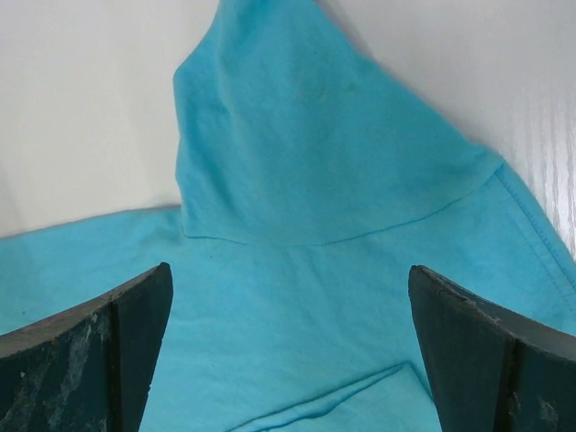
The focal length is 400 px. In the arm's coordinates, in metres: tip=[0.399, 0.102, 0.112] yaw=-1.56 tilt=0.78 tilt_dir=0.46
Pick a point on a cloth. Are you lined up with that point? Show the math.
Cloth: pixel (341, 191)
Going straight down, the gripper lands at: (355, 228)
Offset right in the picture ≈ -0.008 m
Offset up in the picture ≈ 0.021 m
Picture right, in the arm's axes = (cos(yaw), sin(yaw)) = (cos(-1.56), sin(-1.56)) = (0.011, -1.000)
Picture up, in the arm's axes = (-sin(yaw), cos(yaw)) = (1.000, 0.011)
Move = offset right × picture right + offset up × picture up = -0.008 × (0.011, -1.000) + 0.021 × (1.000, 0.011) = (0.021, 0.008) m
Target = tip + move = (0.399, 0.102) + (0.021, 0.008) = (0.420, 0.110) m
Distance to move = √(0.021² + 0.008²) = 0.022 m
Lined up (within 0.02 m)? 0.022 ≥ 0.02, so no
